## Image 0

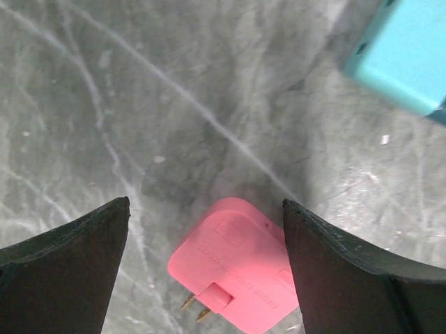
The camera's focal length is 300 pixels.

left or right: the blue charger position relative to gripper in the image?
right
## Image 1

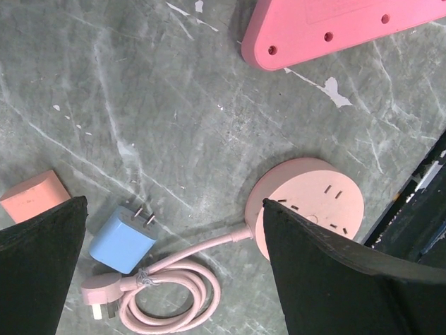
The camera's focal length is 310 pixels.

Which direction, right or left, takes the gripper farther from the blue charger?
right
